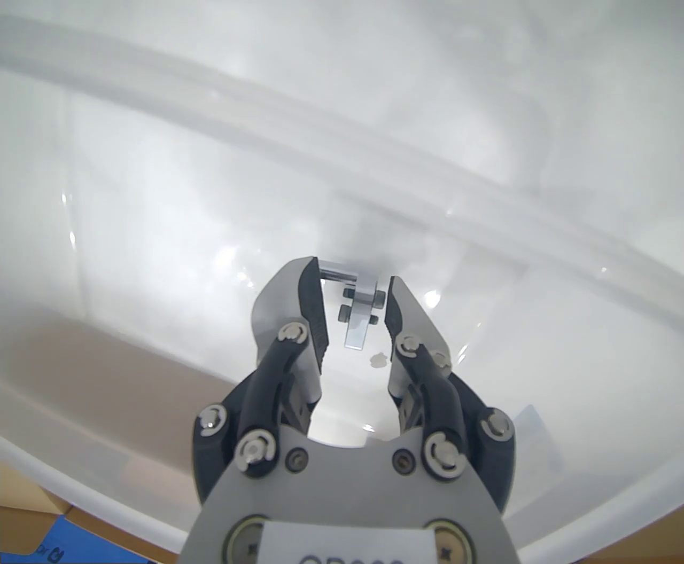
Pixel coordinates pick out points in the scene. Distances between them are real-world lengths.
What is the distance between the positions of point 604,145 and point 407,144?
0.09 m

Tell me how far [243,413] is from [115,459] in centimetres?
12.5

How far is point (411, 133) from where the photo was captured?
0.361ft

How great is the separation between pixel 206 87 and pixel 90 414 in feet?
0.63

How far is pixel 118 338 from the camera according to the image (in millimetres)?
188

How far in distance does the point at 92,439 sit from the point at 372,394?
0.17 meters

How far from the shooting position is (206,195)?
0.14m

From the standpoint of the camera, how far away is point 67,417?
135 millimetres

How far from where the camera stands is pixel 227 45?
10.3 centimetres

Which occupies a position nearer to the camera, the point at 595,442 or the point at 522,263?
the point at 522,263

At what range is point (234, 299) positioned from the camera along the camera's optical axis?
16.2 centimetres

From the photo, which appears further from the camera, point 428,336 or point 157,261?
point 157,261

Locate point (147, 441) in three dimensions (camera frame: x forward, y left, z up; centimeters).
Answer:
(14.2, 11.0, -9.2)

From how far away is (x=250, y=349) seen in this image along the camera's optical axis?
179 millimetres

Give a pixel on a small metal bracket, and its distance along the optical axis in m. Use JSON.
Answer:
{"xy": [357, 327], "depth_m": 0.133}

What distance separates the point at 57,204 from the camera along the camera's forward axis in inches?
5.86

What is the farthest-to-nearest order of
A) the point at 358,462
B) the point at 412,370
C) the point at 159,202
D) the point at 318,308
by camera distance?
1. the point at 159,202
2. the point at 318,308
3. the point at 412,370
4. the point at 358,462

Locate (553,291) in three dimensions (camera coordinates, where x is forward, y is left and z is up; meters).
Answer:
(0.132, -0.116, -0.004)
